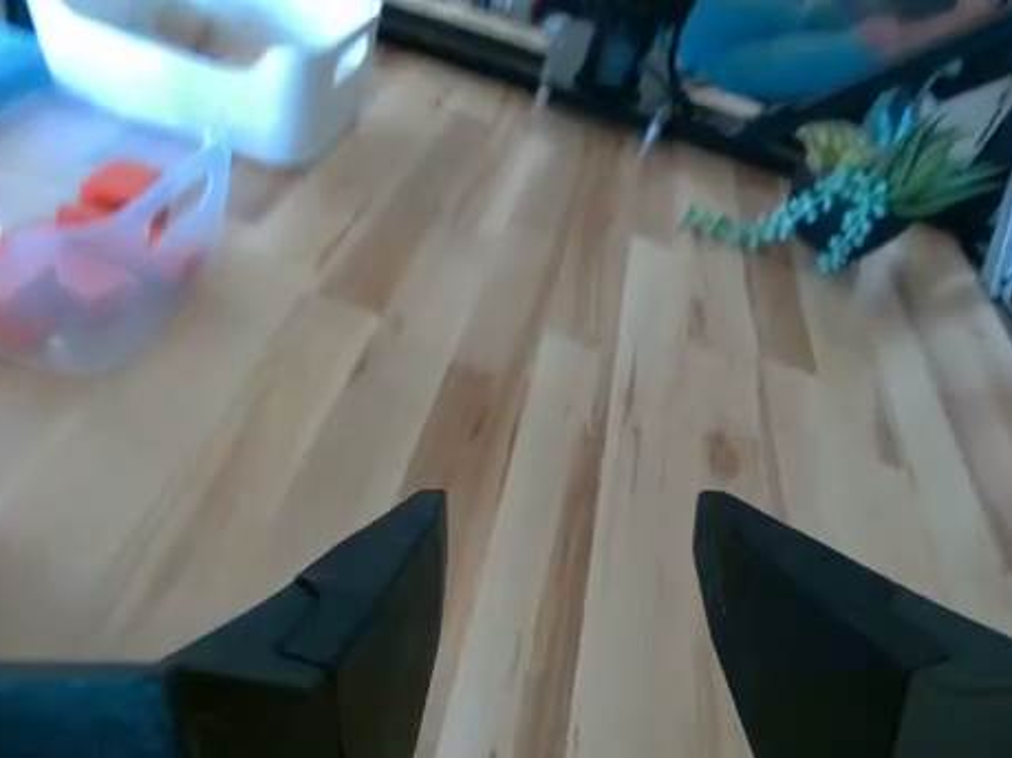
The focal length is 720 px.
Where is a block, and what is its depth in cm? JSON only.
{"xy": [124, 177], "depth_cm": 35.9}
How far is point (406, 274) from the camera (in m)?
0.415
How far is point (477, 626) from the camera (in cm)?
27.0
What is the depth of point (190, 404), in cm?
30.9
